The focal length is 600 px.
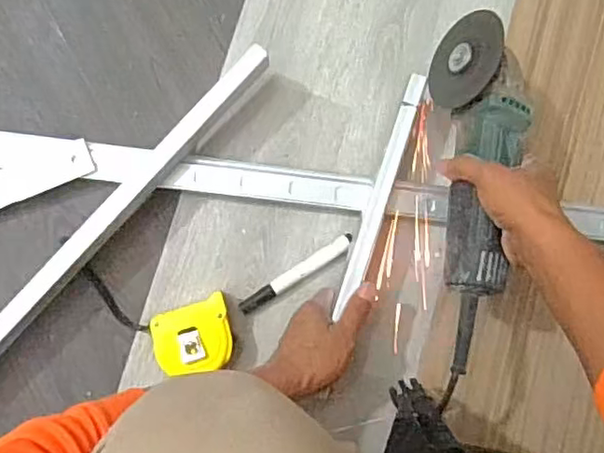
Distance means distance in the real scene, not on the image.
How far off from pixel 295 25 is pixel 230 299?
1.031 feet

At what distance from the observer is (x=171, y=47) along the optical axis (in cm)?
65.4

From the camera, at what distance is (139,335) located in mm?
636

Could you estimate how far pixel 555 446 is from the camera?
665 mm

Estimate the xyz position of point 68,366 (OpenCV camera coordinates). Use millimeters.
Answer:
(-242, 145, 630)

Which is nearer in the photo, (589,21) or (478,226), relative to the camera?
(478,226)

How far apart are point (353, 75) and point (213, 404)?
47.1 cm

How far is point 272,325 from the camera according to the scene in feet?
2.149

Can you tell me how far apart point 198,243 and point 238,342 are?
11.3 cm

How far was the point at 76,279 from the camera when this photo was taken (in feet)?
2.041

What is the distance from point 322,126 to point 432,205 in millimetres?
151

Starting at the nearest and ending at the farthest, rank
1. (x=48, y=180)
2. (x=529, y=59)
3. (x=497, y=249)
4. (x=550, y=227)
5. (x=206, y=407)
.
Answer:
1. (x=206, y=407)
2. (x=550, y=227)
3. (x=497, y=249)
4. (x=48, y=180)
5. (x=529, y=59)

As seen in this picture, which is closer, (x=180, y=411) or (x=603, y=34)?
(x=180, y=411)

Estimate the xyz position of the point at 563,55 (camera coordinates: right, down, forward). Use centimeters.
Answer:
(31.0, -20.3, 69.8)

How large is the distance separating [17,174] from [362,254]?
0.365 metres

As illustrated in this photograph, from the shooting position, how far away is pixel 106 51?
0.647m

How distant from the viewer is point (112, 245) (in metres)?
0.633

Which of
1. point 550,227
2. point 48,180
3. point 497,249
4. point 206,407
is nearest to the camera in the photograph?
point 206,407

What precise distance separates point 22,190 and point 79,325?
0.151 m

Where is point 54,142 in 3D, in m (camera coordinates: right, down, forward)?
(-0.258, -0.088, 0.622)

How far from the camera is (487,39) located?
550mm

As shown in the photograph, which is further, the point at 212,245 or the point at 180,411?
the point at 212,245

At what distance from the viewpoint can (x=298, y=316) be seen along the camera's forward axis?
1.975ft
